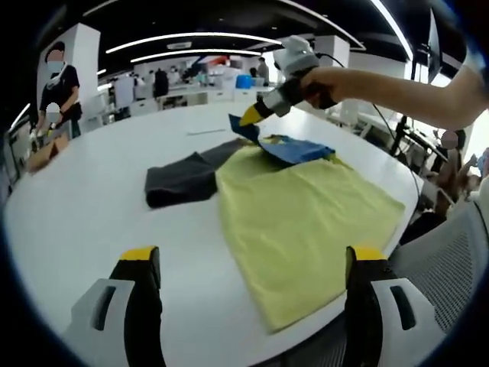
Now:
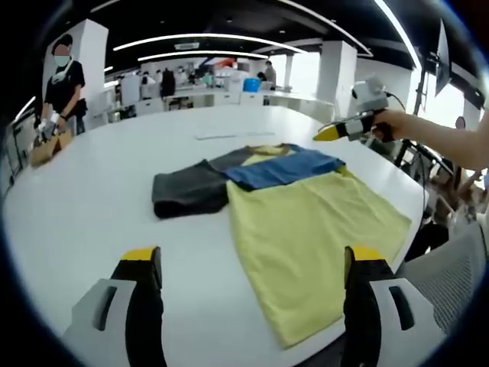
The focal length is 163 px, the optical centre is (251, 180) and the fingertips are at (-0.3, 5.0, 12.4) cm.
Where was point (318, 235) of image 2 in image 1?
[307, 220]
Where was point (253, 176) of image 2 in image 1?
[242, 165]
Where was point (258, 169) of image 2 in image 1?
[247, 159]
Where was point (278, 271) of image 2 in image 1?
[265, 253]
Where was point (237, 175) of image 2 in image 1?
[226, 165]
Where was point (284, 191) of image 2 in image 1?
[272, 178]
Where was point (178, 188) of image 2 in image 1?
[170, 179]
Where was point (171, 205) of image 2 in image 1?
[162, 194]
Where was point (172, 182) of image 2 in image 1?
[164, 174]
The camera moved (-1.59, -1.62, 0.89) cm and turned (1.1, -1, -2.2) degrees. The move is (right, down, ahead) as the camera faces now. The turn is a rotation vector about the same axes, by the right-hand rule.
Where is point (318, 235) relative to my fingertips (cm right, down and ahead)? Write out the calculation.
In image 1: (307, 220)
Lens distortion: too large to triangulate
Depth ≈ 22.3 cm
Right of the camera ≈ 10.3 cm
Down from the camera ≈ 8.5 cm
Offset = (right, down, depth) - fingertips = (10.3, 8.5, 22.3) - (-0.3, 5.0, 12.4) = (10.6, 3.5, 9.9) cm
Between the fingers? no
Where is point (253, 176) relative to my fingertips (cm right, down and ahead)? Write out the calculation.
In image 1: (242, 165)
Lens distortion: small
Without the rotation = (242, 165) rotated by (-1.1, 1, 2.2) degrees = (245, 168)
Disparity in x = 245 - 253 = -8 px, too small to triangulate
Depth ≈ 32.9 cm
Right of the camera = (x - centre x) * depth / focal length = (253 - 251) * 32.9 / 163 = 0.4 cm
Down from the camera = (y - centre y) * depth / focal length = (176 - 180) * 32.9 / 163 = -0.8 cm
Offset = (right, down, depth) - fingertips = (0.4, -0.8, 32.9) - (-0.3, 5.0, 12.4) = (0.7, -5.8, 20.5) cm
Between the fingers? no
